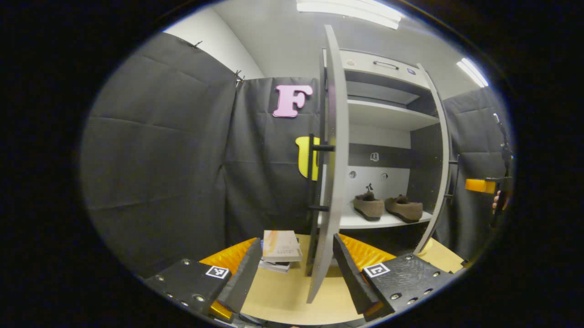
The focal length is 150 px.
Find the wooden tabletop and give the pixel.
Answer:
(283, 296)

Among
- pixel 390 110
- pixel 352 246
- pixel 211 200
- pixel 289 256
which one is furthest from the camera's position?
pixel 211 200

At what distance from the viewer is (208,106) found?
29.06 inches

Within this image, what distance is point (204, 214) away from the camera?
71.9 centimetres

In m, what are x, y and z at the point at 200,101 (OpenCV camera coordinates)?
(-0.548, -0.434, 0.671)

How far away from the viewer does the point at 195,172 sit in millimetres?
686

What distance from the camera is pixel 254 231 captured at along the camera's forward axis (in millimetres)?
939

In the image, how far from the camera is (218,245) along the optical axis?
0.79 metres

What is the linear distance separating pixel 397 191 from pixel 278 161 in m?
0.76

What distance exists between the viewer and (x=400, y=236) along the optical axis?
20.65 inches

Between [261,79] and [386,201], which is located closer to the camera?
[386,201]

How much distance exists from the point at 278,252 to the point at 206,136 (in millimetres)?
841

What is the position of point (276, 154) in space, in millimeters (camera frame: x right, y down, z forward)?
(-104, -79, 949)

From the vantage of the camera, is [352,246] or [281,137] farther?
[281,137]

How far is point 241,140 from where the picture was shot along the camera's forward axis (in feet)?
3.06

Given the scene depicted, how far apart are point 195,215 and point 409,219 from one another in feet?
3.35

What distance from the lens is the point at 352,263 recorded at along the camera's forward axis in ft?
0.27

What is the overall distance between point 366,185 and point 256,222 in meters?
0.77
